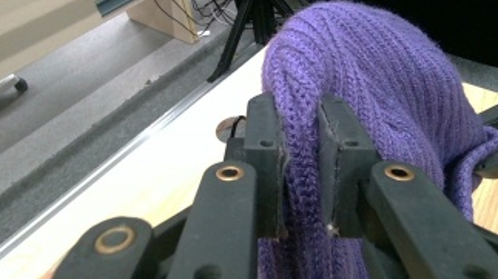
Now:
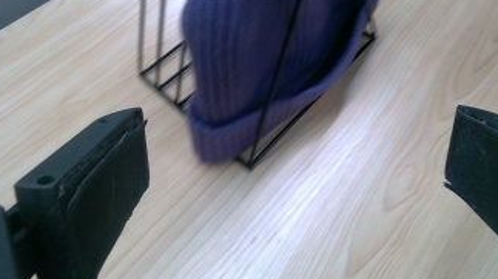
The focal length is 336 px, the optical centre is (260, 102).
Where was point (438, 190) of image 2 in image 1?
out of view
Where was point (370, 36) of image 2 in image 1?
hidden
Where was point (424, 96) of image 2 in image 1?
out of view
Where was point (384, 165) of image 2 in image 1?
out of view
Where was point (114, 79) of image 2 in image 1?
out of view
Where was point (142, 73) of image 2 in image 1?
out of view
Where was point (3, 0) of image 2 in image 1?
[17, 114]
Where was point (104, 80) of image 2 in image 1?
out of view
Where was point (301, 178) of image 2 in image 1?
out of view
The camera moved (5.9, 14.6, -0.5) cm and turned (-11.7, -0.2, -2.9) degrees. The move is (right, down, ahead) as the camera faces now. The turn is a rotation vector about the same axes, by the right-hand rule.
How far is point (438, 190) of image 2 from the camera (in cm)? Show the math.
Match in image 1: out of view, so can't triangulate
Depth by eye: about 25.7 cm
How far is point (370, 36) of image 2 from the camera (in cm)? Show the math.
Match in image 1: hidden, so can't triangulate
Depth by eye: about 35.0 cm
